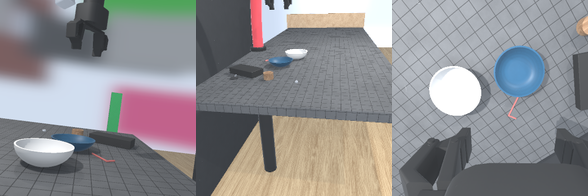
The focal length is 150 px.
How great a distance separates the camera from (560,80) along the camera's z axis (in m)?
0.321

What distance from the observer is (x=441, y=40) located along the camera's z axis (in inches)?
12.15

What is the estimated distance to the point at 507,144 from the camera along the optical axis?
1.225ft

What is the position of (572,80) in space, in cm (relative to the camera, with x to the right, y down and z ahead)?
(18.7, -3.9, 32.0)

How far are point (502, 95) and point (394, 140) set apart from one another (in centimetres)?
28.5

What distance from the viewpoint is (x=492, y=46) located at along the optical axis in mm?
307

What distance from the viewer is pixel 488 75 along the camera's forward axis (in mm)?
325

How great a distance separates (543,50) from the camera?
0.998 ft

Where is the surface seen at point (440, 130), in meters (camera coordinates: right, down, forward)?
(-0.118, 0.079, 0.369)

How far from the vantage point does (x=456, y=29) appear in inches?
11.86

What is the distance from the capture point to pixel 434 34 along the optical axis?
0.306 metres

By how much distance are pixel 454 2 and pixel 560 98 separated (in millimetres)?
302

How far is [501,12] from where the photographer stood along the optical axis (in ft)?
0.944

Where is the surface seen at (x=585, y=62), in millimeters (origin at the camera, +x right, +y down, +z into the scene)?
(195, -72, 284)

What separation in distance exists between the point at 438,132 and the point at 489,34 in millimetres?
257
